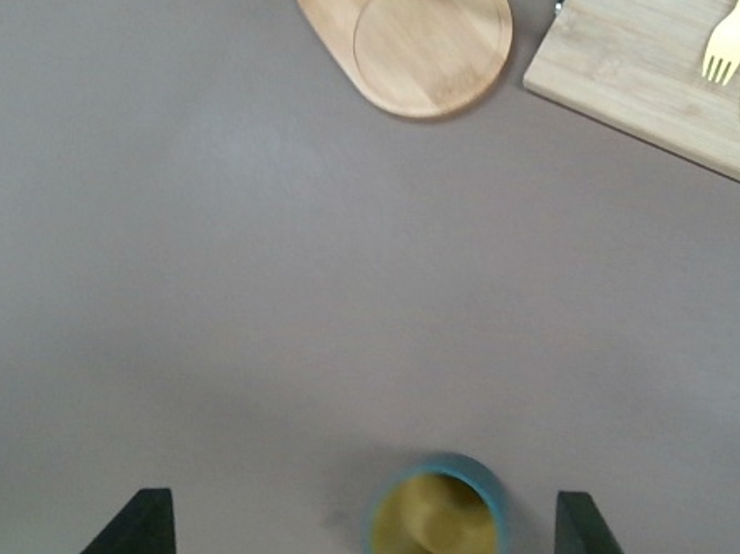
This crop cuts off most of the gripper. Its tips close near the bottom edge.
Question: Which direction, left or right, aligns the end effector with the cup?
Answer: right

Question: Compute the distance along the gripper's forward axis from the finger tips to the cup. Use mm.
Answer: 286

Question: How far above or below the gripper's pointing line does the cup sit in the in-hand camera (mm)? Use signs: + is down.
Answer: 146

